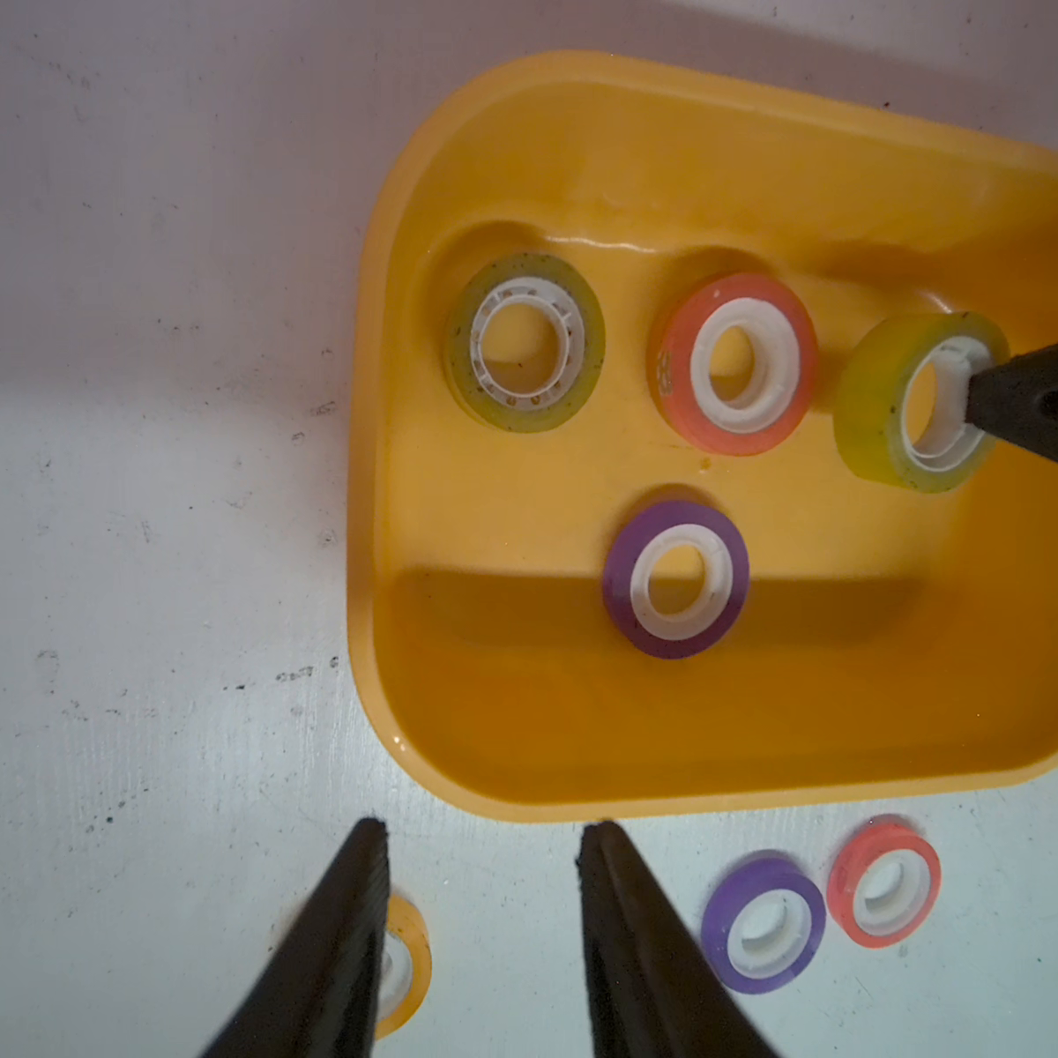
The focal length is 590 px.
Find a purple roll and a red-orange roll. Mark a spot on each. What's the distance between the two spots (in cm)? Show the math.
Purple roll: at (616, 578), depth ≈ 20.8 cm
Red-orange roll: at (672, 365), depth ≈ 19.3 cm
Difference across the image ≈ 6.8 cm
Depth difference = 20.8 - 19.3 = 1.5 cm
Distance = sqrt(difference across the image^2 + depth difference^2) = sqrt(6.8^2 + 1.5^2) = 7.0 cm
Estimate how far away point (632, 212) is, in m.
0.183
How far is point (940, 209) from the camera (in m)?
0.175
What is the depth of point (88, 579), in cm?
17.9
